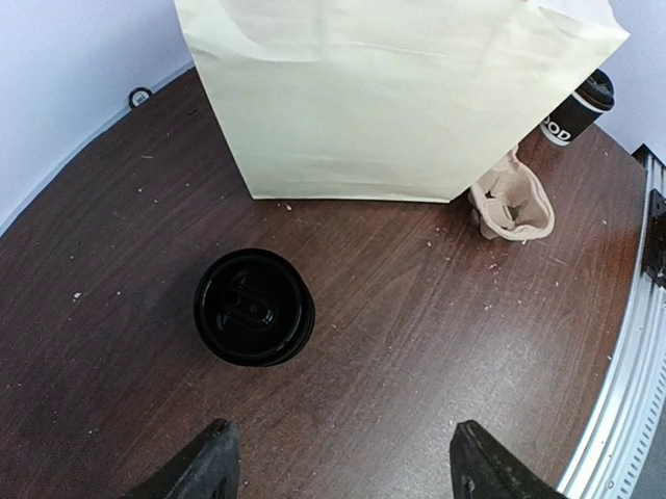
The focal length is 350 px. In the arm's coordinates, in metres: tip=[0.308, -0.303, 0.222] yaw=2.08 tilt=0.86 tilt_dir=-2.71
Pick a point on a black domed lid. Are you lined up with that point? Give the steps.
Black domed lid: at (253, 300)
Spot straight below the gripper: (324, 422)
Error right in the picture ≈ -0.059 m
Error up in the picture ≈ 0.093 m
Picture right, in the arm's axes = (cos(yaw), sin(yaw)) = (cos(2.08), sin(2.08)) = (-0.487, 0.873)
Picture up, in the arm's axes = (-sin(yaw), cos(yaw)) = (-0.873, -0.487)
Move = error right · picture right + error up · picture up = -0.059 · (-0.487, 0.873) + 0.093 · (-0.873, -0.487) = (-0.052, -0.097) m
Goal = tip + move = (0.308, -0.303) + (-0.052, -0.097) = (0.256, -0.400) m
Length of the move = √((-0.052)² + (-0.097)²) = 0.110 m
Lined up (within 0.02 m)? 0.110 ≥ 0.02, so no
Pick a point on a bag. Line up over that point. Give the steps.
Bag: at (352, 99)
Spot straight below the gripper: (324, 422)
Error right in the picture ≈ 0.006 m
Error up in the picture ≈ 0.173 m
Picture right, in the arm's axes = (cos(yaw), sin(yaw)) = (cos(2.08), sin(2.08)) = (-0.487, 0.873)
Picture up, in the arm's axes = (-sin(yaw), cos(yaw)) = (-0.873, -0.487)
Move = error right · picture right + error up · picture up = 0.006 · (-0.487, 0.873) + 0.173 · (-0.873, -0.487) = (-0.154, -0.079) m
Goal = tip + move = (0.308, -0.303) + (-0.154, -0.079) = (0.154, -0.382) m
Length of the move = √((-0.154)² + (-0.079)²) = 0.173 m
Lined up already (within 0.02 m)? 0.173 ≥ 0.02, so no
